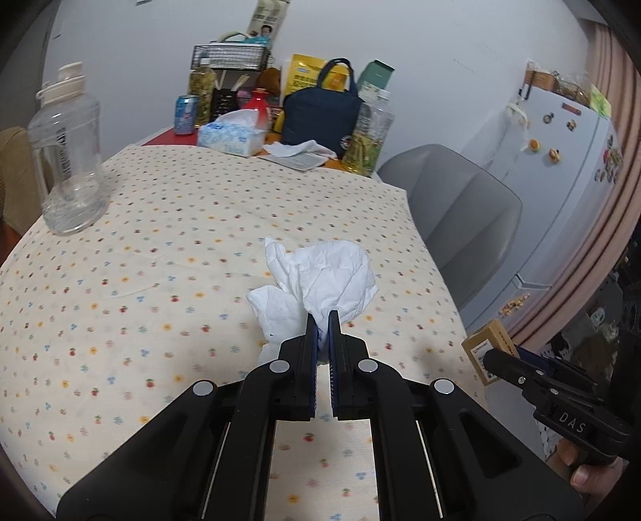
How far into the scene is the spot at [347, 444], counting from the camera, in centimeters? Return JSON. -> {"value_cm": 14.9}
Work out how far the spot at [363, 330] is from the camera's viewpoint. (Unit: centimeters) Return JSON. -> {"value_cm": 24.2}
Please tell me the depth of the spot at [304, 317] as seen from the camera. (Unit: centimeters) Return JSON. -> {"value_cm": 13.2}
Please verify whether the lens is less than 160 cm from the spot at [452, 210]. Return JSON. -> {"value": true}
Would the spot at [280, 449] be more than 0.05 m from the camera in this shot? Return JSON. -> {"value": true}
